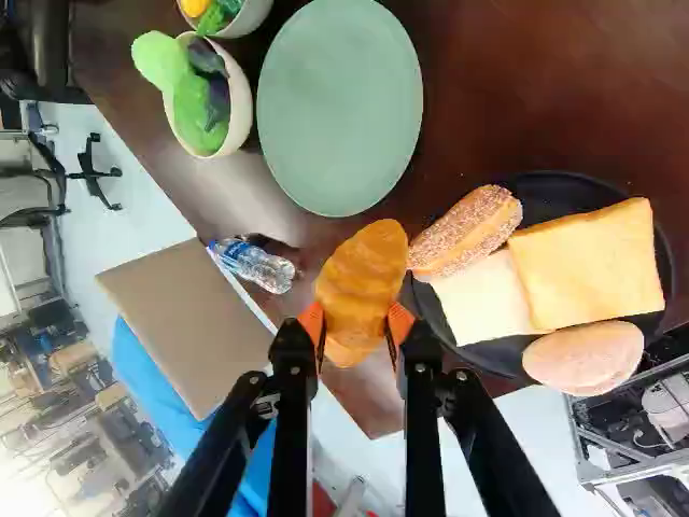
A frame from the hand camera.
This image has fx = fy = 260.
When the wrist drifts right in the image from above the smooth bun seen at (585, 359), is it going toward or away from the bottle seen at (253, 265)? away from
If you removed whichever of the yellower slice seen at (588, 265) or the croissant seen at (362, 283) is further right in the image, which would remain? the croissant
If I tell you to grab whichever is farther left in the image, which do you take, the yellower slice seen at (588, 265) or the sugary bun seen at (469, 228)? the sugary bun
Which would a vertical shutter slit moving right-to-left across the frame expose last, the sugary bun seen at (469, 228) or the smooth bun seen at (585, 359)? the sugary bun
